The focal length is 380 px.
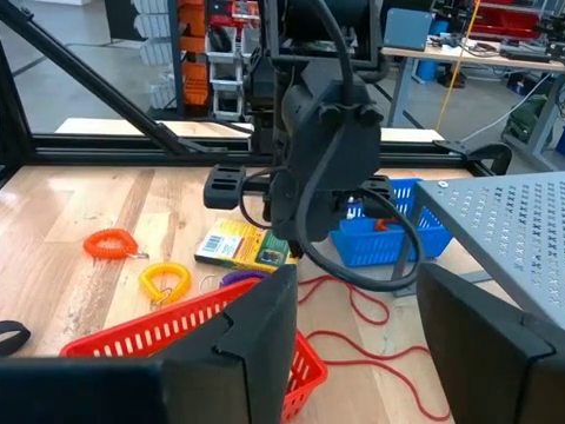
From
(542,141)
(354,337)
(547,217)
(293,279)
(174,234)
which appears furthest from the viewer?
(542,141)

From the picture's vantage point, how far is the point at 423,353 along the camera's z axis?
1.122 feet

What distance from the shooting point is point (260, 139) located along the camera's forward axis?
2.010 feet

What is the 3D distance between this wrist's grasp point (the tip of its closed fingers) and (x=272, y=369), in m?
0.04

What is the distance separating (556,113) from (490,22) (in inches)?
52.25

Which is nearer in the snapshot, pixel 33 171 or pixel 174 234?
pixel 174 234

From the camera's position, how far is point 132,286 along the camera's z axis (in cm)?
40.0

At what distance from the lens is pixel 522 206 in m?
0.30

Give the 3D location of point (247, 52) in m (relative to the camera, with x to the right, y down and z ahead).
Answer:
(-0.178, -0.839, 2.030)

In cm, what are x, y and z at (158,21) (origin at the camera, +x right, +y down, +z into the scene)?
(-73.7, -113.9, 235.6)

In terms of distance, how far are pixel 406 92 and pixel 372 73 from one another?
249.2 centimetres

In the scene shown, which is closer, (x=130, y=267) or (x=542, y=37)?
(x=130, y=267)

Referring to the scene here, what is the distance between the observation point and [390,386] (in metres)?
0.31

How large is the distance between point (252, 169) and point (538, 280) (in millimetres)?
463

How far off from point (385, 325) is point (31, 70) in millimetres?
3941

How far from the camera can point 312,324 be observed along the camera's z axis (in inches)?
14.47

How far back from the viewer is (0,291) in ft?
1.27

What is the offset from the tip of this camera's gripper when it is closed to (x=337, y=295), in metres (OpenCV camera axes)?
(0.037, 0.069, 0.292)

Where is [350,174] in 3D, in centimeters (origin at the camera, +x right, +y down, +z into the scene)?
(4.5, -2.4, 24.8)

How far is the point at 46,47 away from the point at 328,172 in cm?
45.6

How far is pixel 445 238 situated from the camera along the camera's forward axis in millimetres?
425

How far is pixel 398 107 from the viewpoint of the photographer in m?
2.59

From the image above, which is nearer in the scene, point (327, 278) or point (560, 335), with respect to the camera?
point (560, 335)

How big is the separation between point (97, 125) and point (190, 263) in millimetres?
403

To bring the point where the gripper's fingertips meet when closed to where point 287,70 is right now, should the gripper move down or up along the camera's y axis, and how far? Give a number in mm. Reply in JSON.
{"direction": "up", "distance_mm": 118}

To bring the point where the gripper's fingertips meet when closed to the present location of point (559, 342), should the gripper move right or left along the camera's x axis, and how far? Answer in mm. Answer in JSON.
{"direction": "right", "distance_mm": 24}

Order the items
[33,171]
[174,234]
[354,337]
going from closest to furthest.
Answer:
[354,337] → [174,234] → [33,171]
